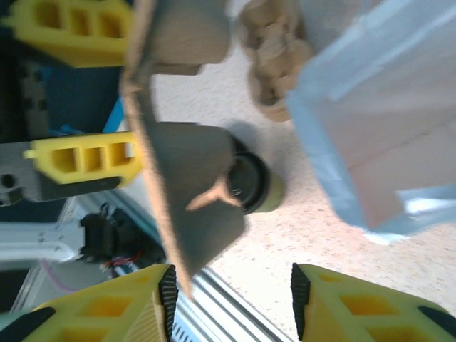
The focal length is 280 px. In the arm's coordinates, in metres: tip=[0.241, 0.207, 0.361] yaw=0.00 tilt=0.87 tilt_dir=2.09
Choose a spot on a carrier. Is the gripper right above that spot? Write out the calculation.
Carrier: pixel (187, 179)
Where the gripper would land: (362, 255)
Error right in the picture: about -0.024 m
Error up in the picture: about 0.038 m
Picture right, in the arm's axes = (cos(yaw), sin(yaw)) = (cos(0.00), sin(0.00)) = (1.000, 0.000)
Picture up, in the arm's axes = (-sin(yaw), cos(yaw)) = (0.000, 1.000)
Move = error right * picture right + error up * picture up = -0.024 * (1.000, 0.000) + 0.038 * (0.000, 1.000) = (-0.024, 0.038) m
Goal = tip + move = (0.241, 0.207) + (-0.024, 0.038) = (0.217, 0.245) m
Length of the move = sqrt((-0.024)^2 + 0.038^2) = 0.045 m
Lined up (within 0.02 m)? 0.045 >= 0.02, so no
